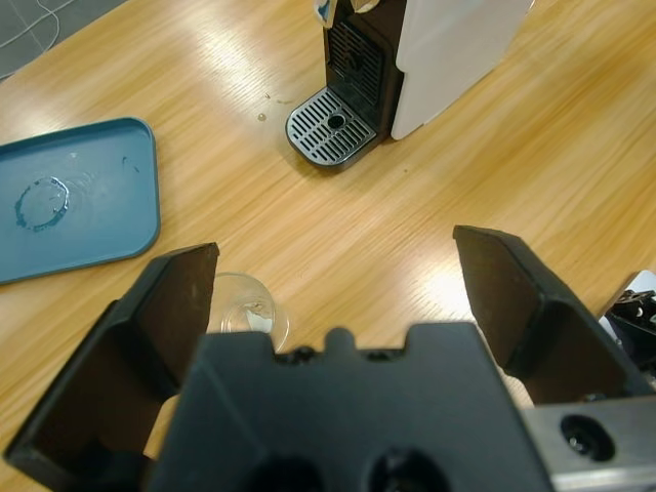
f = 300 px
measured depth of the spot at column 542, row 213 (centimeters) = 32.7
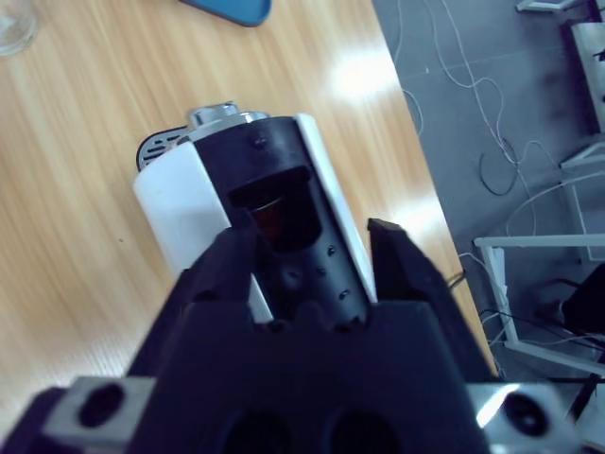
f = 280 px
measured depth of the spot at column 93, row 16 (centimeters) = 27.4
